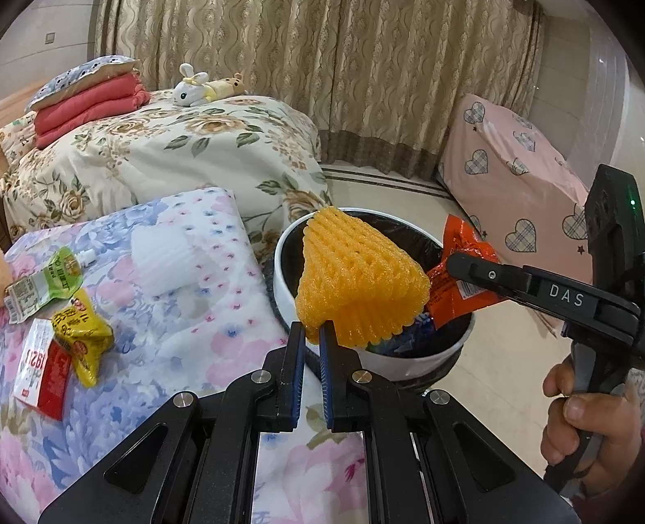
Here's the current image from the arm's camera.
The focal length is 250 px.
measured depth of the floral blanket at [223, 322]	0.20m
the white foam sleeve at [164, 256] observed depth	0.18m
the white trash bin at [279, 281] distance to camera	0.19m
